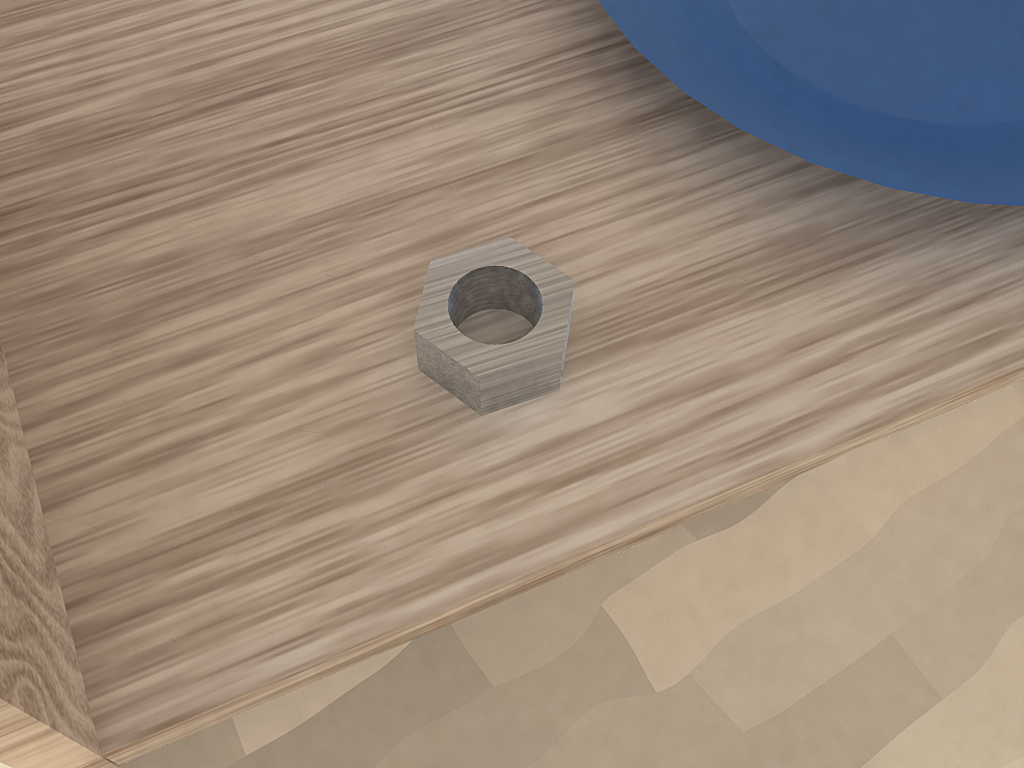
- sensor-to-nut near 487,288 distance: 24.0cm
- the nut near 487,288 / pixel 228,402 distance: 6.3cm
- camera-to-pixel 191,212 distance: 26.1cm
